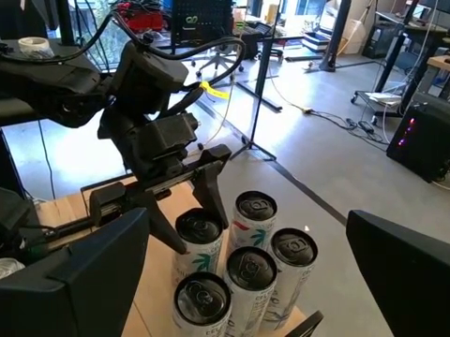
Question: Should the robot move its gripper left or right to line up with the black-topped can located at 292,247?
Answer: right

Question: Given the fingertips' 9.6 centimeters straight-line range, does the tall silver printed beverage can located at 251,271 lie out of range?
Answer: yes

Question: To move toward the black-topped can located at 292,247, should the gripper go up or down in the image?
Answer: down

